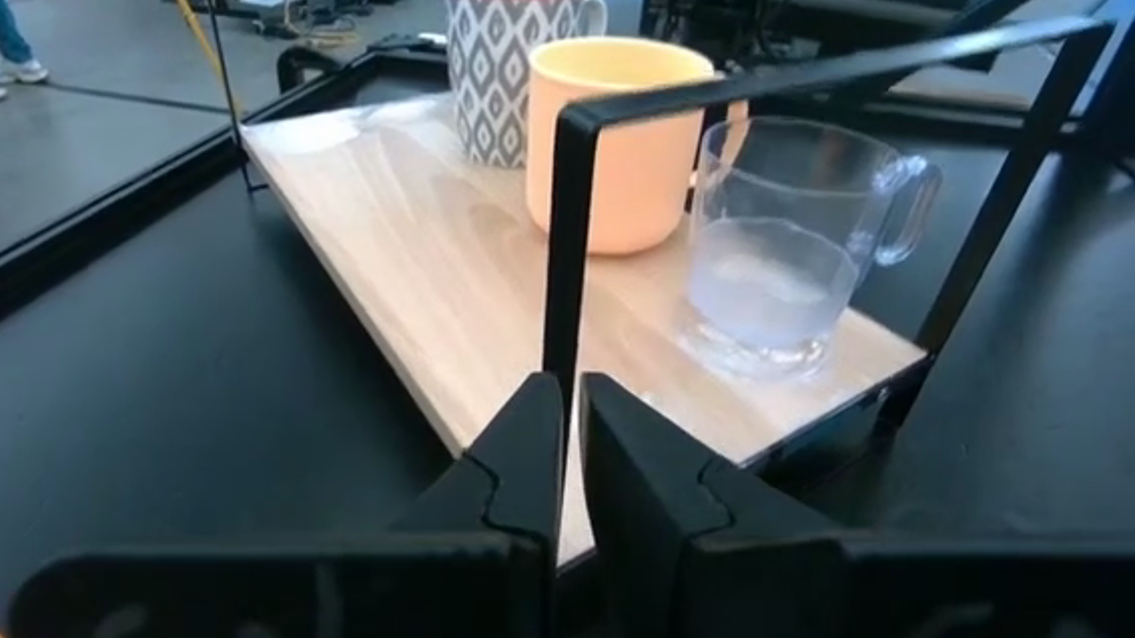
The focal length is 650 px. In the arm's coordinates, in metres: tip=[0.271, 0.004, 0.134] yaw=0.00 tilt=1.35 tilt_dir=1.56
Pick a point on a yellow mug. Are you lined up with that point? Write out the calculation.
Yellow mug: pixel (600, 65)
Where the gripper would land, going straight down: below the image
Offset right in the image ≈ 0.037 m
Offset up in the image ≈ 0.269 m
Image right, in the arm's axes = (cos(yaw), sin(yaw)) = (cos(0.00), sin(0.00)) = (1.000, 0.000)
Image up, in the arm's axes = (-sin(yaw), cos(yaw)) = (0.000, 1.000)
Move = offset right · image right + offset up · image up = 0.037 · (1.000, 0.000) + 0.269 · (0.000, 1.000) = (0.037, 0.269) m
Target = tip + move = (0.271, 0.004) + (0.037, 0.269) = (0.308, 0.273) m
Distance to move = √(0.037² + 0.269²) = 0.272 m
Lined up (within 0.02 m)? 0.272 ≥ 0.02, so no
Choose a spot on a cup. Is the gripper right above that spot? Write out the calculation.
Cup: pixel (516, 13)
Where the gripper would land, going straight down: below the image
Offset right in the image ≈ -0.008 m
Offset up in the image ≈ 0.311 m
Image right, in the arm's axes = (cos(yaw), sin(yaw)) = (cos(0.00), sin(0.00)) = (1.000, 0.000)
Image up, in the arm's axes = (-sin(yaw), cos(yaw)) = (0.000, 1.000)
Move = offset right · image right + offset up · image up = -0.008 · (1.000, 0.000) + 0.311 · (0.000, 1.000) = (-0.008, 0.311) m
Target = tip + move = (0.271, 0.004) + (-0.008, 0.311) = (0.263, 0.315) m
Distance to move = √((-0.008)² + 0.311²) = 0.311 m
Lined up (within 0.02 m)? 0.311 ≥ 0.02, so no
